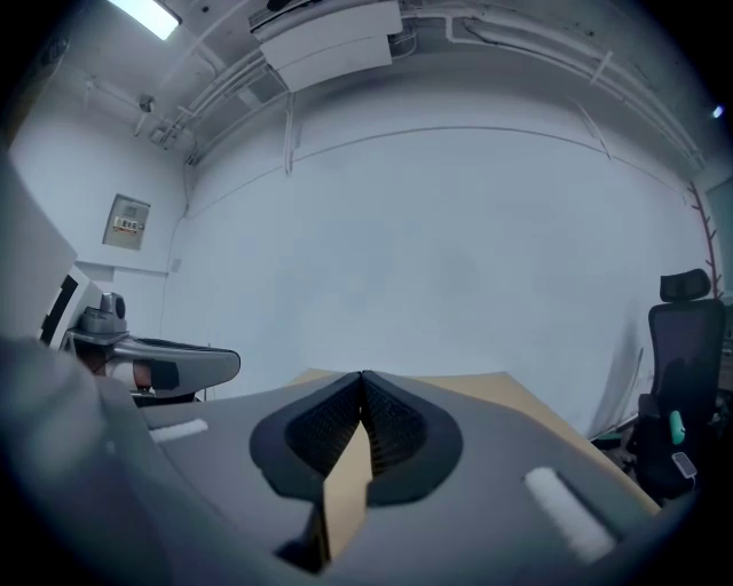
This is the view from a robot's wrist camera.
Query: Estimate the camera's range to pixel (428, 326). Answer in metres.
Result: 0.716
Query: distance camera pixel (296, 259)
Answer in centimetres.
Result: 93.1
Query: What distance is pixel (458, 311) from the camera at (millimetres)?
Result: 685
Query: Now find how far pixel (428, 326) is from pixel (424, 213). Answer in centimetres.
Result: 52.8
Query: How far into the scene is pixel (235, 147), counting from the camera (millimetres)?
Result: 1262
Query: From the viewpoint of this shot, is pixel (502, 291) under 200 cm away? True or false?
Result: True.
